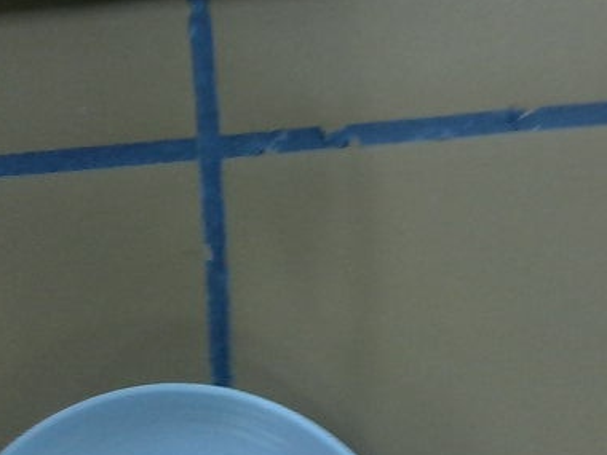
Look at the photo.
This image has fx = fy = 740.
Q: distance between pixel (142, 430) and pixel (66, 267), in m?
I get 0.076 meters.
Pixel (443, 316) — depth, in m?
The depth is 0.305 meters.
Guess how far pixel (142, 430) is from the lens. [m]
Depth: 0.299 meters.
Roughly how far is pixel (43, 380) from pixel (165, 10) in the actual scene, in m?
0.166 meters
